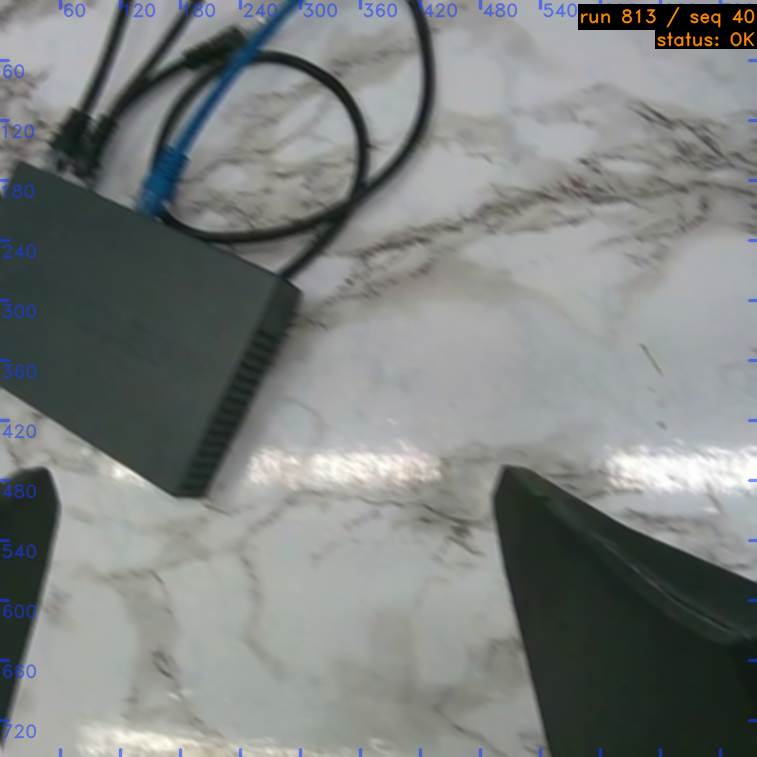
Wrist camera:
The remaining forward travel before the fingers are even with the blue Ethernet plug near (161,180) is 21.5 centimetres.
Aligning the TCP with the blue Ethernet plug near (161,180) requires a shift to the left.
